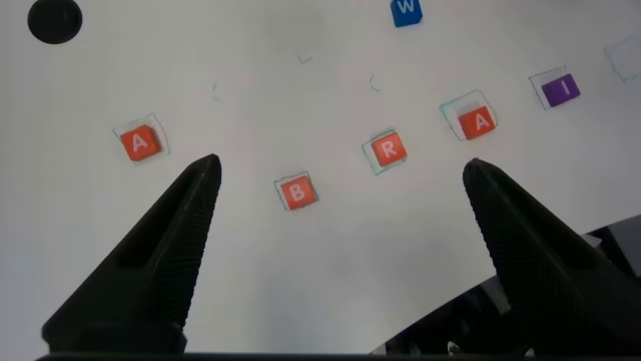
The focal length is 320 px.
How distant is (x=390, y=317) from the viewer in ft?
1.190

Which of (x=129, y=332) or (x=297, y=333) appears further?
(x=297, y=333)

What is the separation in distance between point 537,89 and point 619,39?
5.24 inches

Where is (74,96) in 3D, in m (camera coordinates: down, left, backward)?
(-0.093, 0.271, -0.361)

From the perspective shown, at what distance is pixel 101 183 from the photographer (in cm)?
35.6

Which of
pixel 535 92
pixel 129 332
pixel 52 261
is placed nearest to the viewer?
pixel 129 332

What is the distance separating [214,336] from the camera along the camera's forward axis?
35.0 cm

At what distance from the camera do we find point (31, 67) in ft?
1.185

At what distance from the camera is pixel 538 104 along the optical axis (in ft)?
1.298

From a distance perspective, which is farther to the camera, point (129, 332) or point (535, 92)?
point (535, 92)

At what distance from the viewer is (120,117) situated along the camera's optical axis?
1.189ft

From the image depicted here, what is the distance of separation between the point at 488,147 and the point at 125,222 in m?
0.426

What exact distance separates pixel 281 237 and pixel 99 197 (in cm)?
20.6

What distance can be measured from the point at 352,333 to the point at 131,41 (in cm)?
41.5

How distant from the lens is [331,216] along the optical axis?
1.207 feet

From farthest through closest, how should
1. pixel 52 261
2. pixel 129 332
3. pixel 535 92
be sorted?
pixel 535 92 > pixel 52 261 > pixel 129 332

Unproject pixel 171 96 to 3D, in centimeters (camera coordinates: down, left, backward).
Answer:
(-9.4, 16.3, -36.8)

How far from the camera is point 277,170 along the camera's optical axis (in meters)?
0.368

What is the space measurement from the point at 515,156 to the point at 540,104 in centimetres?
7.5

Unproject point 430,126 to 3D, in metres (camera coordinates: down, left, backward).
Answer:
(-0.062, -0.137, -0.383)

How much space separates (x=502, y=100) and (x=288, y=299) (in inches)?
13.63

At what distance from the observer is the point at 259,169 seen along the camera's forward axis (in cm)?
36.7

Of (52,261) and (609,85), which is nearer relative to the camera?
(52,261)
